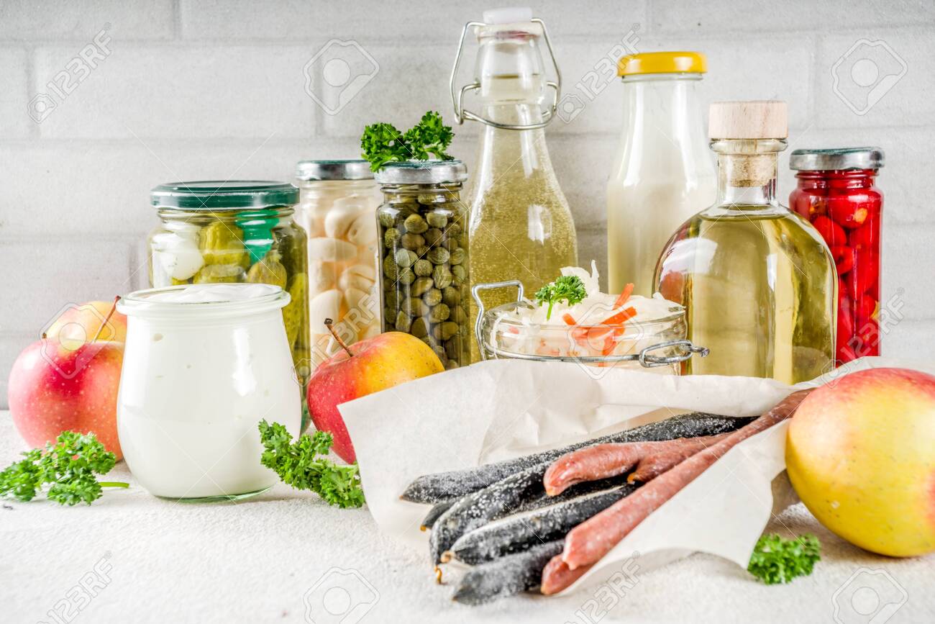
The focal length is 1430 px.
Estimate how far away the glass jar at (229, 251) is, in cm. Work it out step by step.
Edges: (296, 187), (302, 428)
Real span ≈ 11.5 cm
Apparent span = √((302 − 296)² + (428 − 187)²) = 241 px
Depth = focal length × real span ÷ apparent span = 1430 × 11.5 ÷ 241 = 68.2 cm
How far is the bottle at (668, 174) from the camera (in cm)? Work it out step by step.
Edges: (651, 51), (651, 294)
Real span ≈ 12.5 cm
Apparent span = 294 − 51 = 243 px
Depth = focal length × real span ÷ apparent span = 1430 × 12.5 ÷ 243 = 73.6 cm
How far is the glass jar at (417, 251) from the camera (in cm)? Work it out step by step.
Edges: (443, 160), (447, 368)
Real span ≈ 10.2 cm
Apparent span = √((447 − 443)² + (368 − 160)²) = 208 px
Depth = focal length × real span ÷ apparent span = 1430 × 10.2 ÷ 208 = 70.1 cm
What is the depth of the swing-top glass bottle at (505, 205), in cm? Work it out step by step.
Edges: (529, 9), (470, 359)
Real span ≈ 18.2 cm
Apparent span = √((529 − 470)² + (359 − 9)²) = 355 px
Depth = focal length × real span ÷ apparent span = 1430 × 18.2 ÷ 355 = 73.3 cm
